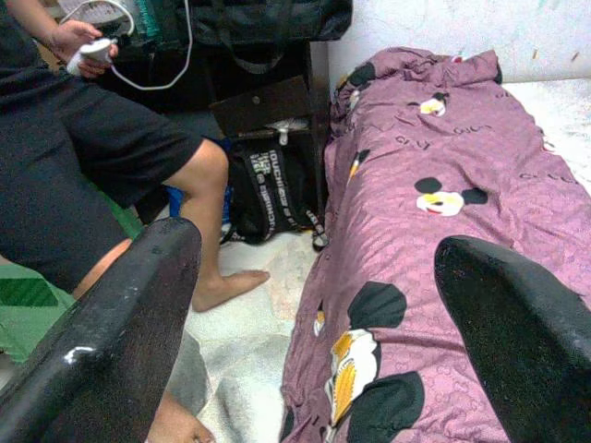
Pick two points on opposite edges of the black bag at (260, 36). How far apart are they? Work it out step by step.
Real size ~ 37.3 cm
Opposite edges: (194, 36), (339, 36)
Apparent size = 339 - 194 = 145 px
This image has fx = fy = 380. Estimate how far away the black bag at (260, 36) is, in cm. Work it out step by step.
Depth = focal length * real size / apparent size = 380 * 37.3 / 145 = 97.8 cm
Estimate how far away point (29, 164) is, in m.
0.60
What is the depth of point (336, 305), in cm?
67.1
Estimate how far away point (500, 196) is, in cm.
70.2
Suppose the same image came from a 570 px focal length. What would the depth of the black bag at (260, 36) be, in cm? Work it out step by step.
Depth = focal length * real size / apparent size = 570 * 37.3 / 145 = 146.6 cm
